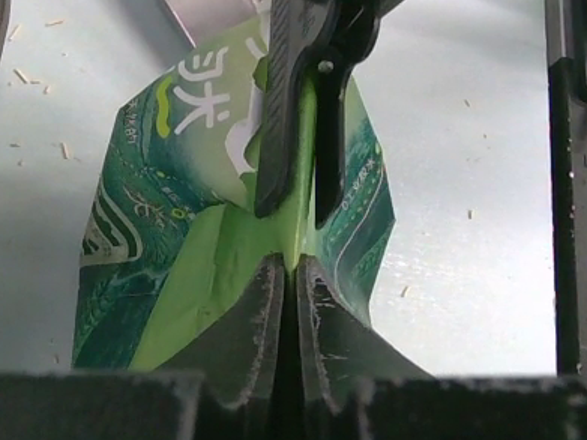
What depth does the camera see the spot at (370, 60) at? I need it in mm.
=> 393 millimeters
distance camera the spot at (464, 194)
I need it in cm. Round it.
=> 39 centimeters
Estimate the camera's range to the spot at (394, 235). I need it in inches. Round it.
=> 14 inches
